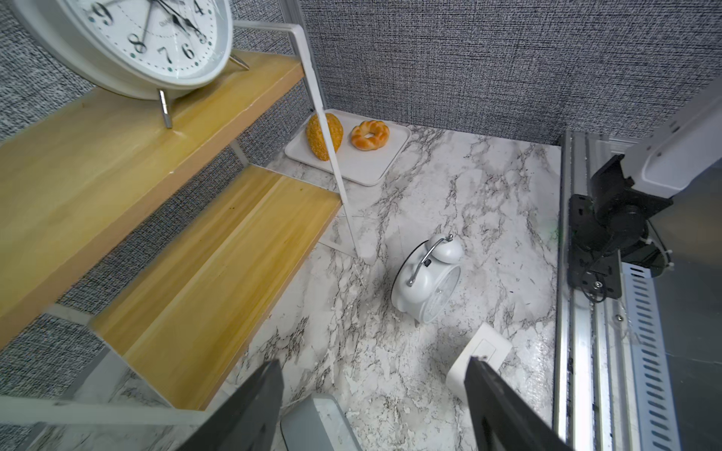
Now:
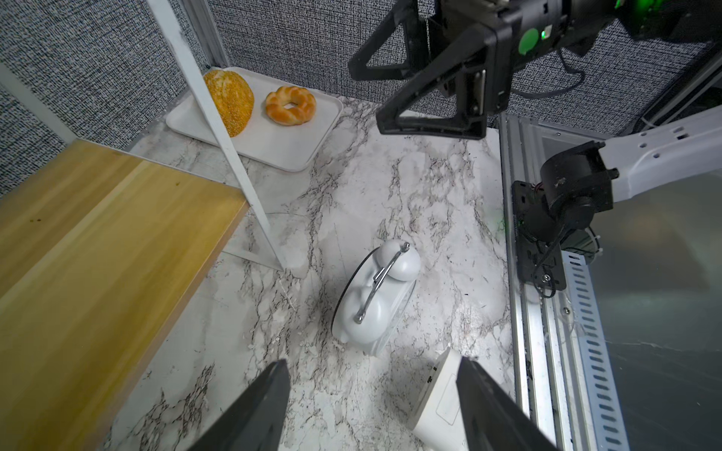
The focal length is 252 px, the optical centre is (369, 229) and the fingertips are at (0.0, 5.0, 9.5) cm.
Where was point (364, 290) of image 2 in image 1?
[415, 264]
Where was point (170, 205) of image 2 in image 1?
[297, 202]
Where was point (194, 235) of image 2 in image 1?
[310, 219]
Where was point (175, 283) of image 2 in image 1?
[298, 249]
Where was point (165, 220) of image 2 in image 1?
[294, 211]
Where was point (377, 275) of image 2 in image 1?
[425, 254]
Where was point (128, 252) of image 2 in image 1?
[275, 228]
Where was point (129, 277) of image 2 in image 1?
[276, 242]
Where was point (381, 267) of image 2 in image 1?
[429, 250]
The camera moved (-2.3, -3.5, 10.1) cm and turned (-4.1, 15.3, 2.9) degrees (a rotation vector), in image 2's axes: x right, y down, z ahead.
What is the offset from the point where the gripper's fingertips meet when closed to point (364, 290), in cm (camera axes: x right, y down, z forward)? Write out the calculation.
In image 1: (415, 264)
Lens distortion: small
With the camera's turn undone = (415, 264) rotated by (4.1, -15.3, -2.9) degrees = (348, 245)
Disparity in y = 245 − 290 = -45 px
Pixels from centre = 245 − 229 = 16 px
Depth = (focal length × move down − pixels from centre × move ahead) / disparity = (252 × (-3.5) − 16 × 10.1) / (-45) = (-882 − 161.6) / (-45) = -1043.6 / (-45) = 23.2 cm
Right of the camera ≈ -0.5 cm
Down from the camera ≈ 5.2 cm
Offset = (right, down, depth) − fingertips = (-0.5, 5.2, 23.2) − (0.0, 5.0, 9.5) = (-0.5, 0.2, 13.7) cm
Between the fingers? no
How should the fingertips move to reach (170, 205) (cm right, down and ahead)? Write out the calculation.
In image 1: (297, 202)
Lens distortion: small
With the camera's turn undone = (297, 202) rotated by (4.1, -15.3, -2.9) degrees = (213, 185)
Disparity in x = 213 − 170 = 43 px
Pixels from centre = 213 − 369 = -156 px
Depth = (focal length × move right − pixels from centre × move ahead) / disparity = (252 × (-2.3) − (-156) × 10.1) / 43 = (-579.6 − (-1575.6)) / 43 = 996 / 43 = 23.2 cm
Right of the camera ≈ -18.4 cm
Down from the camera ≈ -2.1 cm
Offset = (right, down, depth) − fingertips = (-18.4, -2.1, 23.2) − (0.0, 5.0, 9.5) = (-18.4, -7.1, 13.7) cm
Between the fingers? no
